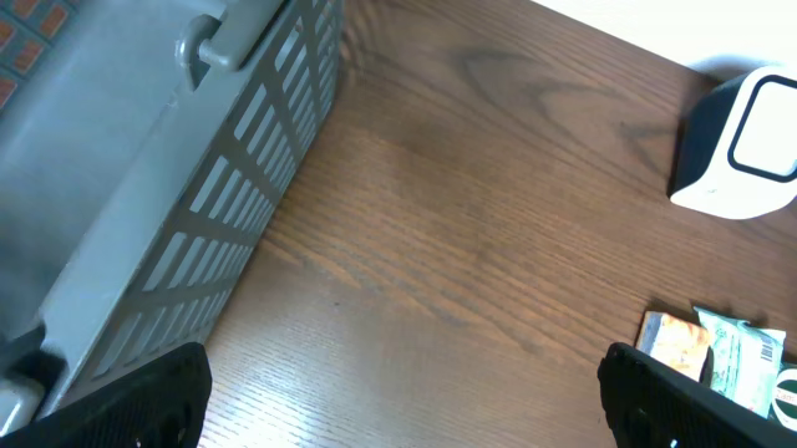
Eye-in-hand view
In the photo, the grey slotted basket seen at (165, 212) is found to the left of the gripper.
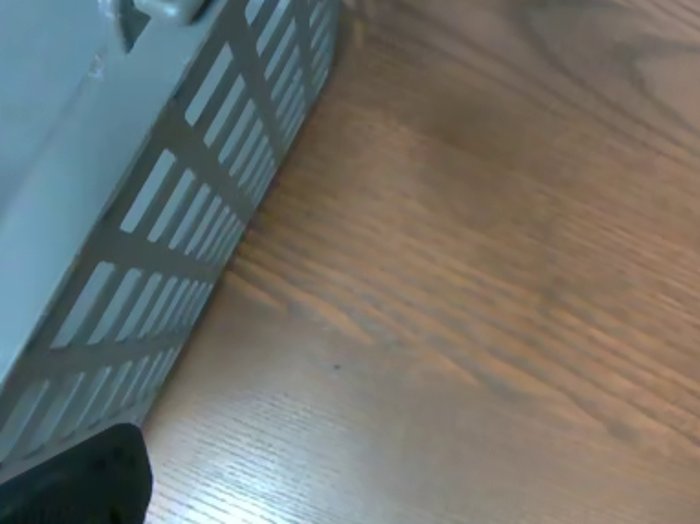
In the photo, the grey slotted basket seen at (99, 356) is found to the left of the gripper.
